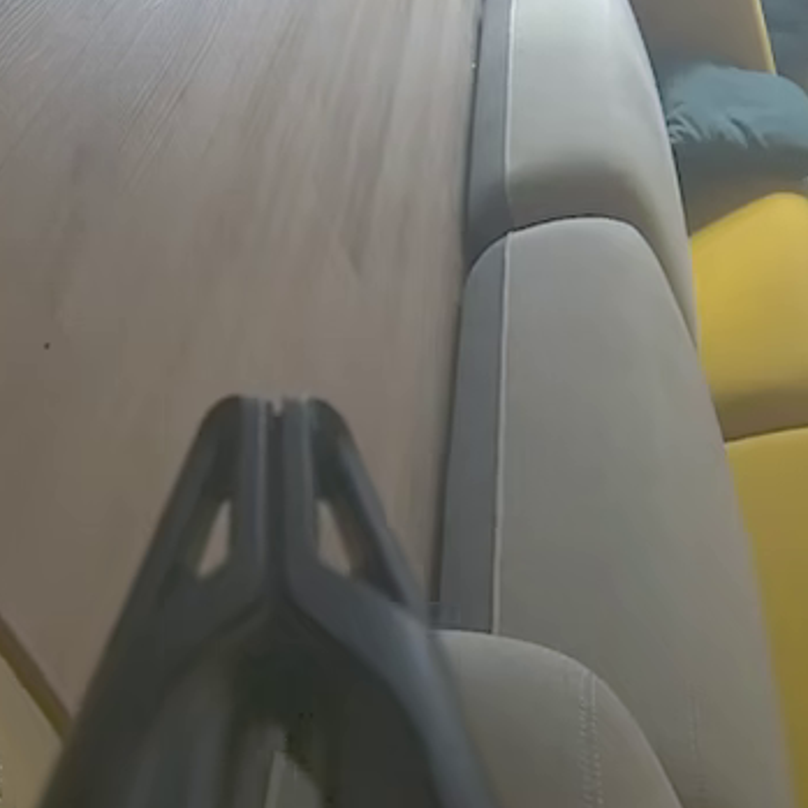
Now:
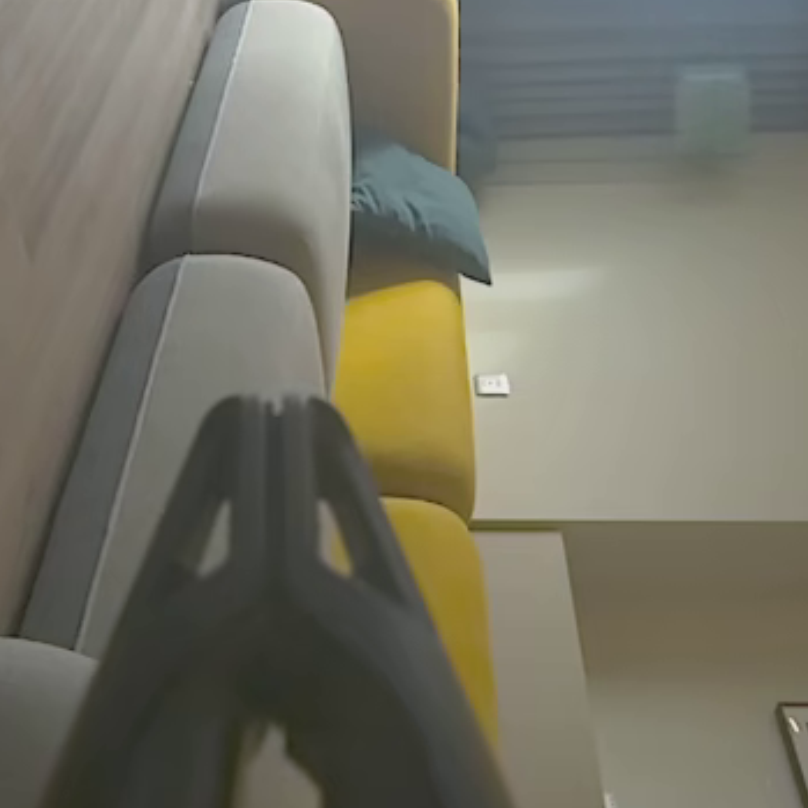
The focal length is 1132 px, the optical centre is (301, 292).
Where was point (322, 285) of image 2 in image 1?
[659, 227]
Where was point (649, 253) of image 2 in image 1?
out of view
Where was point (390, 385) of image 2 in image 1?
[761, 312]
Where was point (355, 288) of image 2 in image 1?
[696, 221]
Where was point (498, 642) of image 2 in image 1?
out of view
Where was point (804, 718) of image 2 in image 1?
out of view
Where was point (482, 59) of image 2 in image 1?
out of view
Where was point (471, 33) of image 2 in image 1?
out of view
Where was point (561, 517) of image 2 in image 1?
out of view
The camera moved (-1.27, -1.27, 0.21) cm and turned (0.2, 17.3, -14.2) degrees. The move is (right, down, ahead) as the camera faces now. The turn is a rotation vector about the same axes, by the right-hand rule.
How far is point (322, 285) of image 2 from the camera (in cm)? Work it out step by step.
In image 1: (659, 227)
Lens distortion: small
Corrected for the turn = (659, 227) rotated by (-0.2, -17.3, 14.2) degrees = (313, 278)
Parallax in x = 313 - 322 = -9 px, too small to triangulate
Depth ≈ 215.0 cm
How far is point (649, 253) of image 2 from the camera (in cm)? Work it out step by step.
In image 1: out of view, so can't triangulate
Depth ≈ 355.2 cm
